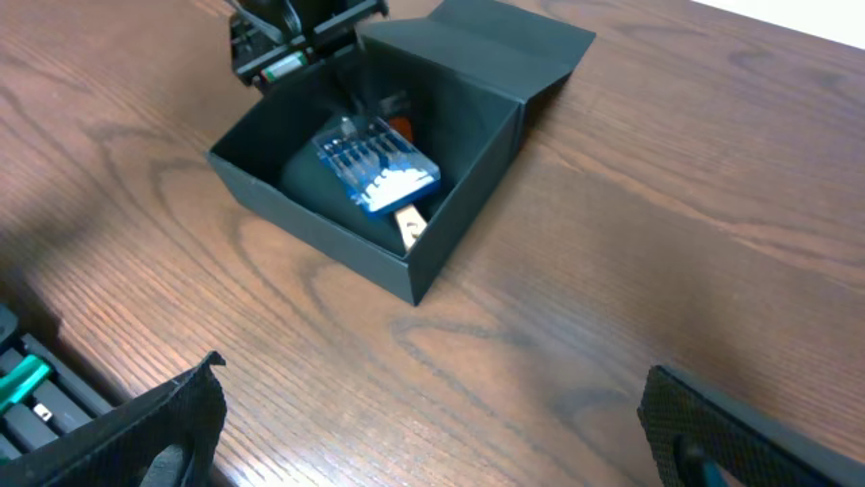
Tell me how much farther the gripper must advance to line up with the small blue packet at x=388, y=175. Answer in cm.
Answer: 30.0
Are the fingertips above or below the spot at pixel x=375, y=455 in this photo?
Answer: above
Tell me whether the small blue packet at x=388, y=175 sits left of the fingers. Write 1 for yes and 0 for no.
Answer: 1
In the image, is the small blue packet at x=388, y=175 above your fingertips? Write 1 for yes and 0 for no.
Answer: 1
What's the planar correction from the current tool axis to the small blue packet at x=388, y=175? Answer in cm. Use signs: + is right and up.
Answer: [-3.7, -3.5]
